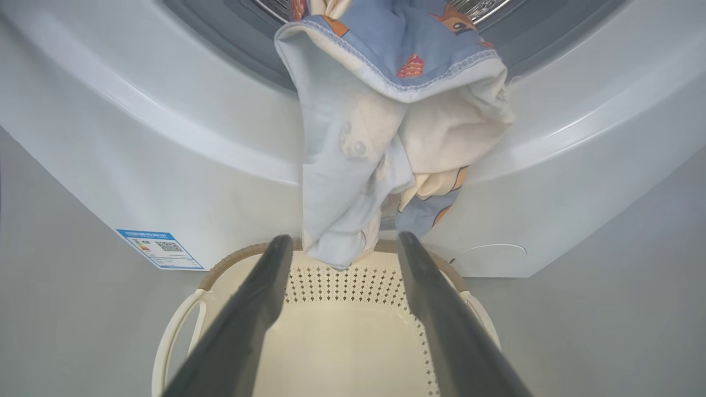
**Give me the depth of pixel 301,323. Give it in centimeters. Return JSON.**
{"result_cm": 39.6}

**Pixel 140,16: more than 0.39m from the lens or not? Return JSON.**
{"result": false}

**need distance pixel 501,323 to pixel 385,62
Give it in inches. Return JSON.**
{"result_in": 16.6}

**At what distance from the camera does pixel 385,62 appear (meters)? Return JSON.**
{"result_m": 0.165}

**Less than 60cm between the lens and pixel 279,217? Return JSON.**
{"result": true}

